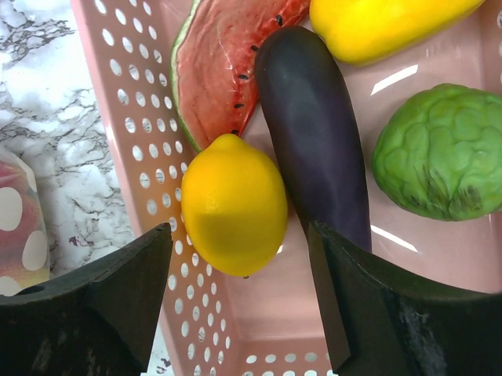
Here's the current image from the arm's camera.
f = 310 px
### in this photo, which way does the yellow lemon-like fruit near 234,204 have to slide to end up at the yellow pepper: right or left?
right

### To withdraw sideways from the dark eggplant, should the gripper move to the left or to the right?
left

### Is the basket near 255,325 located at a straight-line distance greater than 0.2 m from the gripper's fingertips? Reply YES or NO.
NO

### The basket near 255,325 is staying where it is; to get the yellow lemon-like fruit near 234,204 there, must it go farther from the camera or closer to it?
farther

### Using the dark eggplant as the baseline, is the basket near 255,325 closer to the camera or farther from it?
farther

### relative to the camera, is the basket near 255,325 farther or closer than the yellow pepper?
farther

